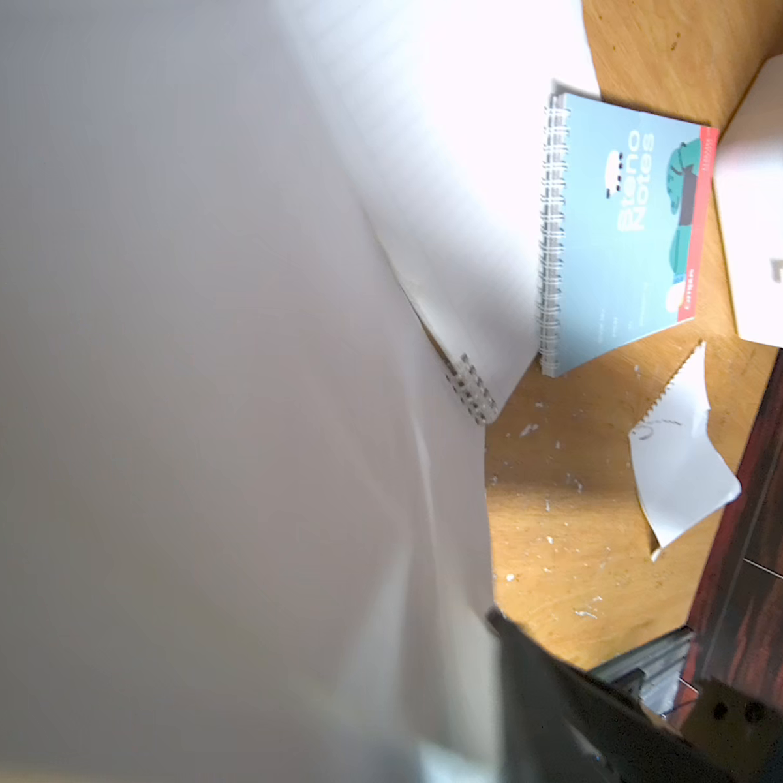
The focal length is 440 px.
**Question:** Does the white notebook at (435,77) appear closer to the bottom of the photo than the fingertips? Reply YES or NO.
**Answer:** NO.

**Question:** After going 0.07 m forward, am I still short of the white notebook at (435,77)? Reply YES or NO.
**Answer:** YES

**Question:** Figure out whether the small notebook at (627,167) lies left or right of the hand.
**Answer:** Right!

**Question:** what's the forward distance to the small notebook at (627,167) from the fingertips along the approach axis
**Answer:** About 26.8 cm along the axis.

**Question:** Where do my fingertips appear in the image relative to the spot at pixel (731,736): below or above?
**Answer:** The fingertips appear above the spot at pixel (731,736) in the image.

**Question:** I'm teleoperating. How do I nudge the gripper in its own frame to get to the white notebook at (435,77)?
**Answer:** The fingertips will meet the white notebook at (435,77) after a gripper-frame move of 0.1 cm left, 11.7 cm up and 16.8 cm forward.

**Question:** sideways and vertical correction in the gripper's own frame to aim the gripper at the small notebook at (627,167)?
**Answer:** The gripper should go 12.9 cm right and 8.2 cm up.

